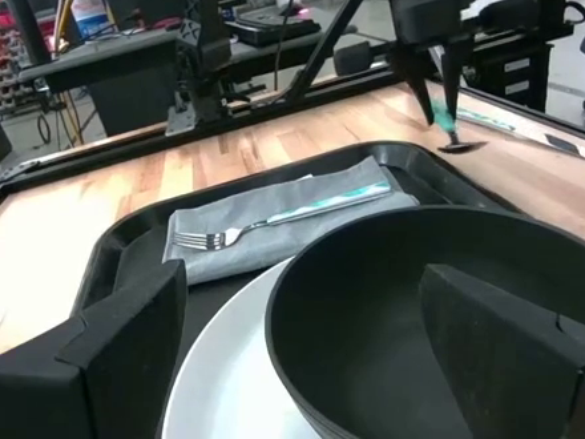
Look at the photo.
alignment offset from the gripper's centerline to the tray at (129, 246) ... left 155 mm, down 145 mm
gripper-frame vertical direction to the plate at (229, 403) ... down
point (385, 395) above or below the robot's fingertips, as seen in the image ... below
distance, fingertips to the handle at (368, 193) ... 318 mm
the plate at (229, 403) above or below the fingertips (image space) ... below
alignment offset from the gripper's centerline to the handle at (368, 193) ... right 89 mm, down 77 mm
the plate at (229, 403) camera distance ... 241 mm
